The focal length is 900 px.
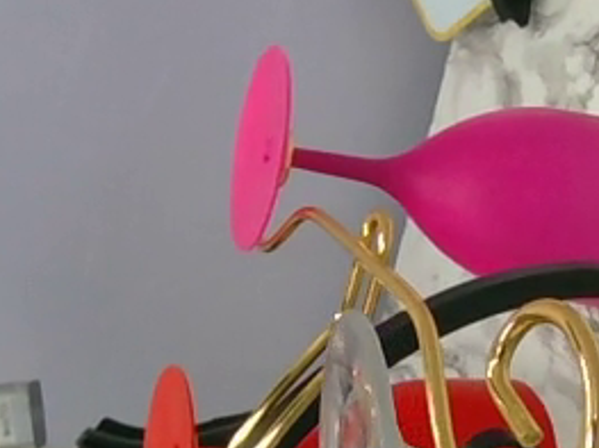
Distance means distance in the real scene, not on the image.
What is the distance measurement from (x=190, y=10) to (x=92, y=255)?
0.739 ft

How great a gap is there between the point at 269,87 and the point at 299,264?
1.759 feet

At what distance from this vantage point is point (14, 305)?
814mm

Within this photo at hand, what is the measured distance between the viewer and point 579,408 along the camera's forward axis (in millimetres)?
546

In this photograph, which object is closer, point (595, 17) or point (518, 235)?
point (518, 235)

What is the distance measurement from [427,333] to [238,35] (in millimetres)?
601

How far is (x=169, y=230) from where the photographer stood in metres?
0.833

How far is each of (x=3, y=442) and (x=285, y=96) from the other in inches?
12.64

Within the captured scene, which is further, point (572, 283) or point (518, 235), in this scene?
point (518, 235)

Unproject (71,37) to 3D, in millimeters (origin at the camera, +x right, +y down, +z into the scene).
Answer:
(-178, -146, 780)

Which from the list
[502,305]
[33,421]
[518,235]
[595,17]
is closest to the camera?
[502,305]

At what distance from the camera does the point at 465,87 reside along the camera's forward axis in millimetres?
777

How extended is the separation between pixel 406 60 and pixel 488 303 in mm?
613

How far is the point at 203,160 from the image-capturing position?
82.6cm

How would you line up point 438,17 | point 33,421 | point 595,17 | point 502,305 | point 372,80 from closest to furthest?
point 502,305, point 33,421, point 595,17, point 438,17, point 372,80

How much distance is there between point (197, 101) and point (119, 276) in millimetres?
169

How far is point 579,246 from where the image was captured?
0.343m

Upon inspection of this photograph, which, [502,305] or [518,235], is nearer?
[502,305]

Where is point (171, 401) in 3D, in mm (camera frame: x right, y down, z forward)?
(-51, 72, 368)

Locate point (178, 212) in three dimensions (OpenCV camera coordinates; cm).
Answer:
(-10.4, -0.8, 83.2)

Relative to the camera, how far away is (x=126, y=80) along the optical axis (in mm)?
796

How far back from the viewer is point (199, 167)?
2.715ft

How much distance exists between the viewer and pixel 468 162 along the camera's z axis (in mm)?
348
